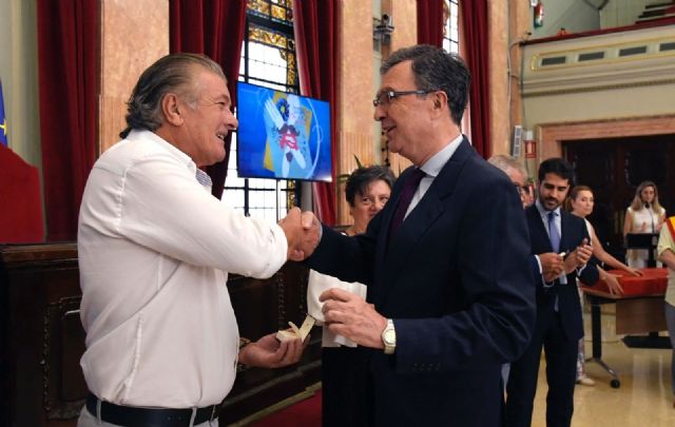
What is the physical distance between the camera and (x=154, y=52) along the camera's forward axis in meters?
4.48

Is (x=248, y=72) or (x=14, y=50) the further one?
(x=248, y=72)

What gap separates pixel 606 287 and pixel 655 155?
6.25 meters

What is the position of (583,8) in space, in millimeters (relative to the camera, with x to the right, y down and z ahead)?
(5404, -4490, 13750)

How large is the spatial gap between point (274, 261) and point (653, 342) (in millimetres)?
6107

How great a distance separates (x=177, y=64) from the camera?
62.9 inches

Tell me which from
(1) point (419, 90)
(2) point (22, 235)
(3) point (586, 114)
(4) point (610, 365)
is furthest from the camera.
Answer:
(3) point (586, 114)

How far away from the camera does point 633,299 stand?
17.8ft

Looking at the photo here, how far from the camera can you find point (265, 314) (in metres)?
4.12

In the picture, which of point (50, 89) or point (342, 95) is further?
point (342, 95)

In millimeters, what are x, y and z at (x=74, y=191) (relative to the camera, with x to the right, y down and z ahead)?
(-1636, -138, 3896)

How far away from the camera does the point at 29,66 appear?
3.89m

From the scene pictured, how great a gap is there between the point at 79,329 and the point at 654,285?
455 cm

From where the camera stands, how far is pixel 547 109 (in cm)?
1087

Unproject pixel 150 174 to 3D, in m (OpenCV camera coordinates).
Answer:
(-0.42, -0.09, 1.40)

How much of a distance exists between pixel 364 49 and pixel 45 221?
4.13 metres

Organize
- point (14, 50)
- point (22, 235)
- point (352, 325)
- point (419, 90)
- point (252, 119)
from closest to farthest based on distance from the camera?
point (352, 325)
point (419, 90)
point (22, 235)
point (14, 50)
point (252, 119)

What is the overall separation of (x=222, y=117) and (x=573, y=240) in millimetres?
2412

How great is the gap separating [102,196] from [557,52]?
414 inches

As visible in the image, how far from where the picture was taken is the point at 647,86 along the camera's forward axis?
999 cm

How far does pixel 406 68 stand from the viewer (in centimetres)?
163

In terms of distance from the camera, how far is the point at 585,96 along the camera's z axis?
10500mm

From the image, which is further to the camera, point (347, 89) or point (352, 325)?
point (347, 89)
